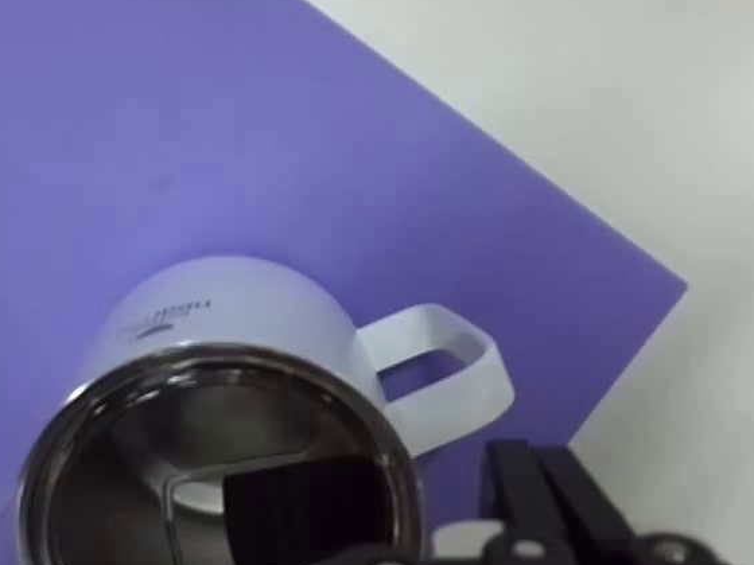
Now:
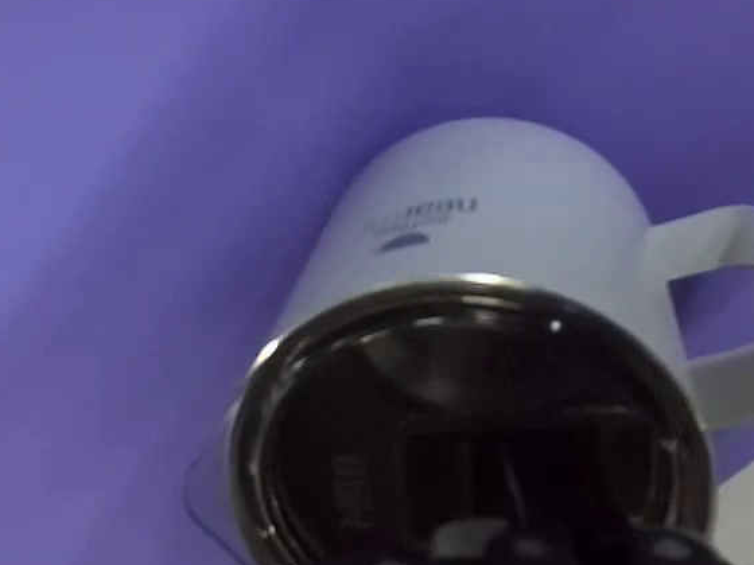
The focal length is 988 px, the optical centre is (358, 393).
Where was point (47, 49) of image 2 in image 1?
out of view
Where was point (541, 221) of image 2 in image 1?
[212, 309]
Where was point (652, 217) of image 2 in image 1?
[354, 319]
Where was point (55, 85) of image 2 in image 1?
out of view
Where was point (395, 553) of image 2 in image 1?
on the gripper
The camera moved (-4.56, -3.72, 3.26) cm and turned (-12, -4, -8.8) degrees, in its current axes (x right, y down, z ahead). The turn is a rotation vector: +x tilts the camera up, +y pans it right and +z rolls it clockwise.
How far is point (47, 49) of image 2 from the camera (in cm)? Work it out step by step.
In image 1: out of view, so can't triangulate
Depth by eye ≈ 23.9 cm
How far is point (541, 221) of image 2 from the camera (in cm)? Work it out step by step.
In image 1: (212, 309)
Lens distortion: small
With the camera's turn undone = (212, 309) rotated by (12, 4, 8.8) degrees = (308, 79)
Parallax in x = 308 − 541 = -233 px
Pixels from centre = 308 − 358 = -50 px
Depth = (focal length × move right − pixels from centre × move ahead) / parallax = (988 × (-4.56) − (-50) × 3.26) / (-233) = (-4505.28 − (-163)) / (-233) = -4342.28 / (-233) = 18.6 cm
